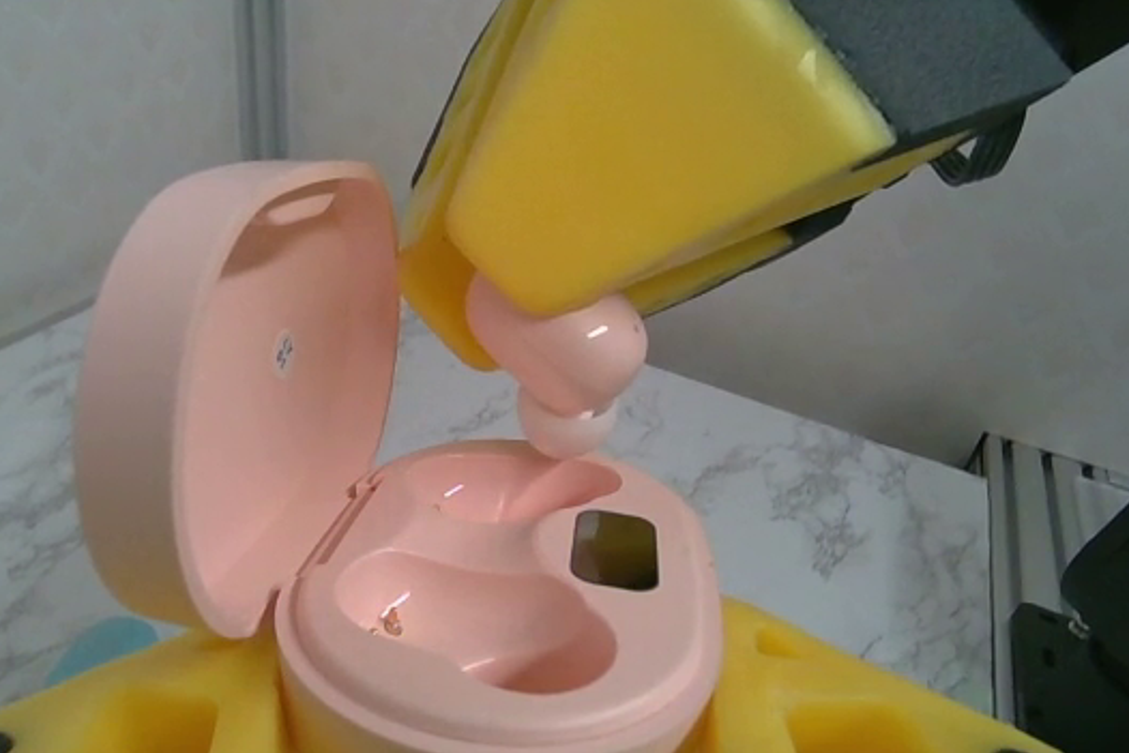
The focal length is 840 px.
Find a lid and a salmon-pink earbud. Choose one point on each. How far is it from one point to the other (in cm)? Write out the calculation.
Lid: at (241, 348), depth ≈ 7.9 cm
Salmon-pink earbud: at (574, 363), depth ≈ 8.9 cm
Gap in the image plane ≈ 3.2 cm
Depth gap = 8.9 - 7.9 = 1.0 cm
Distance = √(gap in the image plane² + depth gap²) = √(3.2² + 1.0²) = 3.4 cm
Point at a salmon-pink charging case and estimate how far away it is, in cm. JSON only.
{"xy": [492, 612], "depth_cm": 7.9}
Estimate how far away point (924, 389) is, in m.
0.711
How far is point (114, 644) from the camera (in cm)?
40.0
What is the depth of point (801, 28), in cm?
7.5
